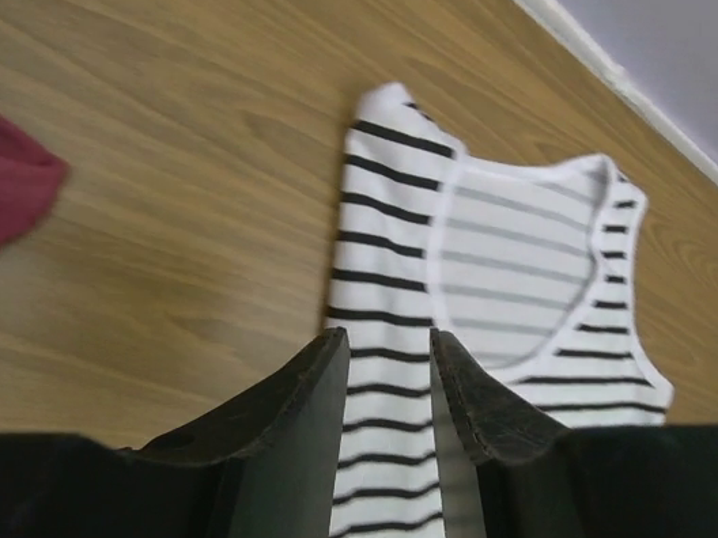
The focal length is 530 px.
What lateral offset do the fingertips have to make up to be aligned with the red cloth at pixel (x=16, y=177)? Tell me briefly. Approximately 0.126 meters to the left.
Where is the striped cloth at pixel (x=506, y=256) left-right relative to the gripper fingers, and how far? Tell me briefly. I'd say 0.064 meters to the right.
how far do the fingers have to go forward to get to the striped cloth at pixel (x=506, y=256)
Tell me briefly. About 0.130 meters.
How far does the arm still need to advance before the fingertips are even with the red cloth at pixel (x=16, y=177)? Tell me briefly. Roughly 0.058 meters ahead of the tips.
